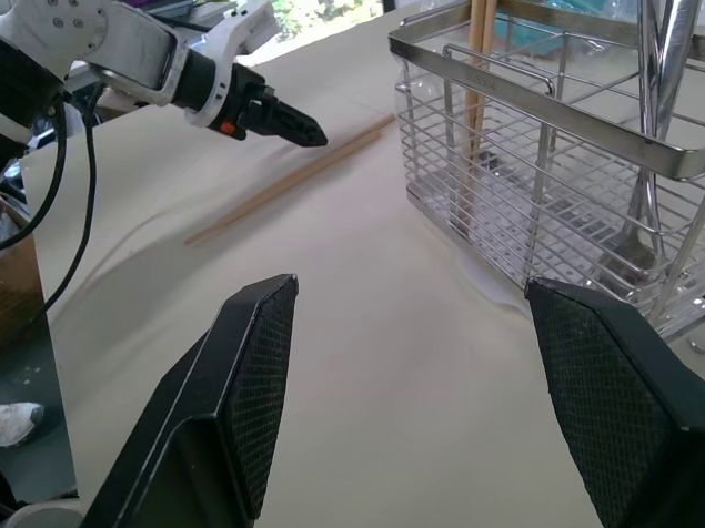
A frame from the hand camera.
In camera coordinates, the metal spoon at 654,62 has a depth of two hundred two millimetres.
Measured from the camera, pixel 159,57 is three hundred twenty-three millimetres away.
Of pixel 641,428 and pixel 531,102, the shallower in depth is pixel 641,428.
Between pixel 463,31 and pixel 640,469, the more distant from the lens is pixel 463,31.
As the crow flies, the metal spoon at 654,62 to pixel 159,57 is three hundred thirteen millimetres.
From the viewpoint of this photo, pixel 378,204 is three hundred eighty-three millimetres away.
Pixel 553,40 is at a depth of two hundred seventy-six millimetres.
